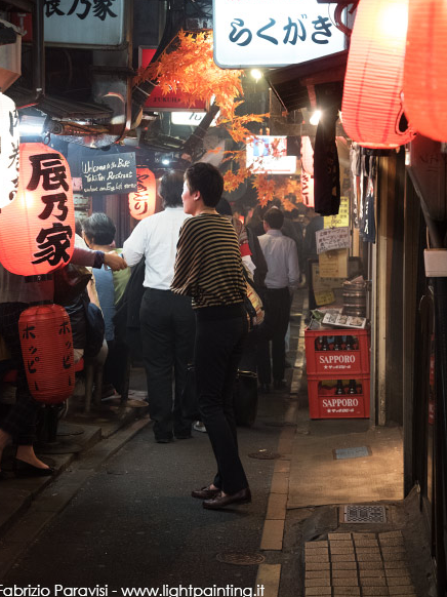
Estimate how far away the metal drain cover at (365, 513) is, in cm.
727.3
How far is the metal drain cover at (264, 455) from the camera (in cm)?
996.1
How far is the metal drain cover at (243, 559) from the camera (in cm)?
664.1
